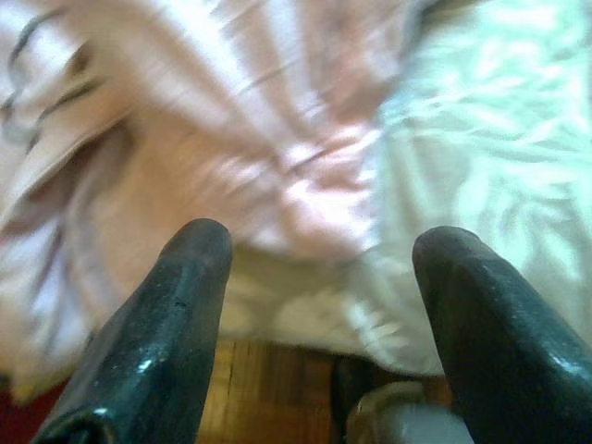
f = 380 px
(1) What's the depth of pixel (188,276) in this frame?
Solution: 2.8 inches
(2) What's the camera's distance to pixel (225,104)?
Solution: 6.7 inches
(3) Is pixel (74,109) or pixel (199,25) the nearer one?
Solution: Pixel (199,25)
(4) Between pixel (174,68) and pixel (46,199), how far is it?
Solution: 4.3 inches
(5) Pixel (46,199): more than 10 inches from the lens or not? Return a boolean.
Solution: False
